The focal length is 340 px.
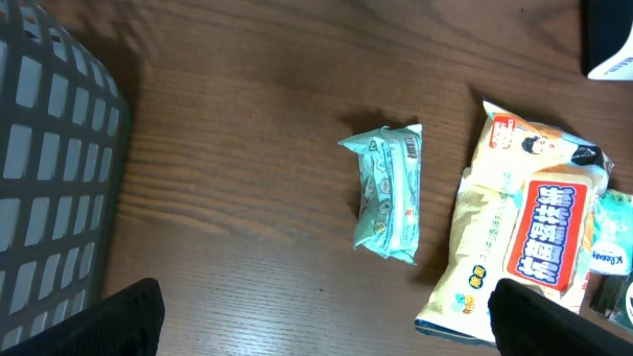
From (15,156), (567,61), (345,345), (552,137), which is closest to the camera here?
(15,156)

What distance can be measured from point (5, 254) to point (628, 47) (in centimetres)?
46.4

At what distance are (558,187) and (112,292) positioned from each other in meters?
0.392

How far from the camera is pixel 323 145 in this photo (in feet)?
1.053

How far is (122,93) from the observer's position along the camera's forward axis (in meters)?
0.317

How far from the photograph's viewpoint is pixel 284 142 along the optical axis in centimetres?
32.0

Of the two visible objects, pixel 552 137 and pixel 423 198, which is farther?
pixel 423 198

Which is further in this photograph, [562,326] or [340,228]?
[340,228]

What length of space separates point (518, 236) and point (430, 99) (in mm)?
146

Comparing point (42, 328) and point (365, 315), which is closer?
point (42, 328)

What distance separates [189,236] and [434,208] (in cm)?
22.9

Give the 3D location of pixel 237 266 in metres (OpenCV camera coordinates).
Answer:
(-0.072, 0.081, 0.311)

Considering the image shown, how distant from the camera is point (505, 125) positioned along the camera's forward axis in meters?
0.280

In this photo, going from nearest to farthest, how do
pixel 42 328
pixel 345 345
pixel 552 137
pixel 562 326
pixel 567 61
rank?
1. pixel 562 326
2. pixel 42 328
3. pixel 552 137
4. pixel 345 345
5. pixel 567 61

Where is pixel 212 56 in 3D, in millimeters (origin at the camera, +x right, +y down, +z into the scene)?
(-98, -115, 323)

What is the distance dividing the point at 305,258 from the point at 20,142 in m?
0.219

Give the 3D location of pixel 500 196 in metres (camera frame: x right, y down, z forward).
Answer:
(0.160, 0.016, 0.289)

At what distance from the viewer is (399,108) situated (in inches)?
12.83

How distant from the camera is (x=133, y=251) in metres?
0.309

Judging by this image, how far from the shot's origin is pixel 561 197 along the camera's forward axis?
26.4cm

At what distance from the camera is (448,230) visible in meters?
0.320

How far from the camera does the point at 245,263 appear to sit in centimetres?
31.2

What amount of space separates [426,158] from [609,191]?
0.538 ft
